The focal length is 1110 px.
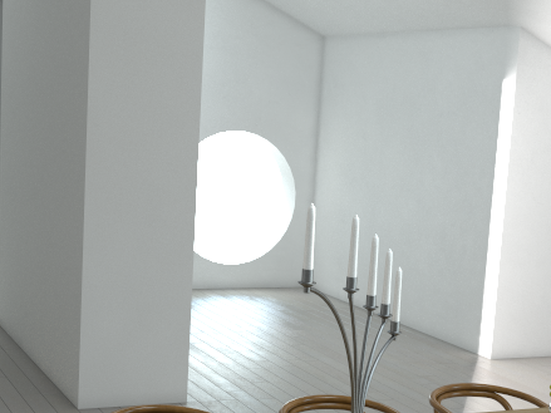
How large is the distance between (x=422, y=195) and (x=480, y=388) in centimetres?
496

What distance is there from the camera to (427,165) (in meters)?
9.73

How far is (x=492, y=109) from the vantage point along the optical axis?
8871 mm

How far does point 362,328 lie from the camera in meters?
9.77

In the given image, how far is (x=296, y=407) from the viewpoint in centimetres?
451

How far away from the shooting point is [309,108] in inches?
458

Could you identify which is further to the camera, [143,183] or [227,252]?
[227,252]

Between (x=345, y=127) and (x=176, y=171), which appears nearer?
(x=176, y=171)

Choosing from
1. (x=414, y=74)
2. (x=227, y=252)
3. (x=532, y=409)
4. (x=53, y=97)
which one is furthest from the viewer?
(x=227, y=252)

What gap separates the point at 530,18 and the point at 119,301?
377cm

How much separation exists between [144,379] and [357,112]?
15.6 feet

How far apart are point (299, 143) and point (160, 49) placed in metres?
4.98

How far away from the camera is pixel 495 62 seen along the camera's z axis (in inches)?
349

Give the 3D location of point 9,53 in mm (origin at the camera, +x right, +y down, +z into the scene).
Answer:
(-2042, -1170, 8695)

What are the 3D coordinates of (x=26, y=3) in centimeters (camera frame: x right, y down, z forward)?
(-178, -145, 812)

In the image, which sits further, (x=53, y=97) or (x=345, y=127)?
(x=345, y=127)

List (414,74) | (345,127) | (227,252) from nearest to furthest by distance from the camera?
(414,74) → (345,127) → (227,252)

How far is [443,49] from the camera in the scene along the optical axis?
9.54 m

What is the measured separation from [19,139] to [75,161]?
1.68 m

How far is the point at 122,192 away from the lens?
6734mm

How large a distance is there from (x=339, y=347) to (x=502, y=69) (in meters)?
2.55

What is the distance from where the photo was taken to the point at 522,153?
28.6ft

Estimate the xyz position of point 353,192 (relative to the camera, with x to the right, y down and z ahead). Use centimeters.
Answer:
(77, -13, 1096)
